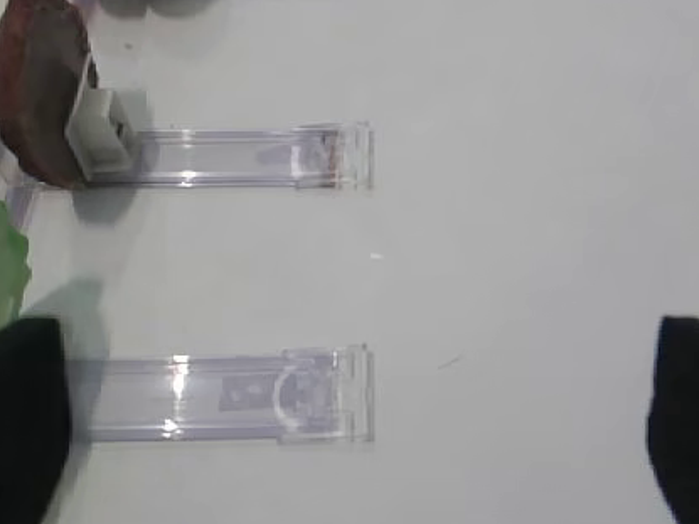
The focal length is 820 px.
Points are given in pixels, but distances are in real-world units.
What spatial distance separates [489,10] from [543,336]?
21.0cm

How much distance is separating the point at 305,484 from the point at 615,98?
0.254 meters

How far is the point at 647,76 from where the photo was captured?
0.436 metres

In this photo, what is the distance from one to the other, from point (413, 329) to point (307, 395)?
5.4 cm

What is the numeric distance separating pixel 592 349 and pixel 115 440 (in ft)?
0.657

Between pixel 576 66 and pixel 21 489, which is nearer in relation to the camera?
pixel 21 489

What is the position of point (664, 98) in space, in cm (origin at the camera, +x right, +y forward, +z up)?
(16.6, 42.7, 8.6)

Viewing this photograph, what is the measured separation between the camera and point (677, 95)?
428mm

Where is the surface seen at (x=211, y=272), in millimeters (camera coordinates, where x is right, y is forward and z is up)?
(-63, 380, -4)

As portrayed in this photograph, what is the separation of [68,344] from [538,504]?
0.206 metres

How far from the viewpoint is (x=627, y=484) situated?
32.2 cm

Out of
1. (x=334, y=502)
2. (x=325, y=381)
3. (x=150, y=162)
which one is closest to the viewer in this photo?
(x=334, y=502)

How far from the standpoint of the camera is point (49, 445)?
11.8 cm

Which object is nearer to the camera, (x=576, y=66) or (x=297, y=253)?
(x=297, y=253)

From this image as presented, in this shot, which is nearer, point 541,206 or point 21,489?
point 21,489

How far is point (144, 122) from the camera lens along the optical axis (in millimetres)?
431

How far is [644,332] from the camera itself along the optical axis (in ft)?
1.167

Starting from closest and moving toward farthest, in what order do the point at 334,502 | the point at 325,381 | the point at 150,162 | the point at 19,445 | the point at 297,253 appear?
the point at 19,445 → the point at 334,502 → the point at 325,381 → the point at 297,253 → the point at 150,162

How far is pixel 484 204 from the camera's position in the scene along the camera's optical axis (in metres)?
0.395

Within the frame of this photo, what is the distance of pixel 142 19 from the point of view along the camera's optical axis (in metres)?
0.475

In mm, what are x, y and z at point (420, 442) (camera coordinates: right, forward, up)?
(28, 334, -71)

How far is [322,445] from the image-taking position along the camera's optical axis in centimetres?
33.5

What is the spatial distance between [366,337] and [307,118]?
13.1 cm
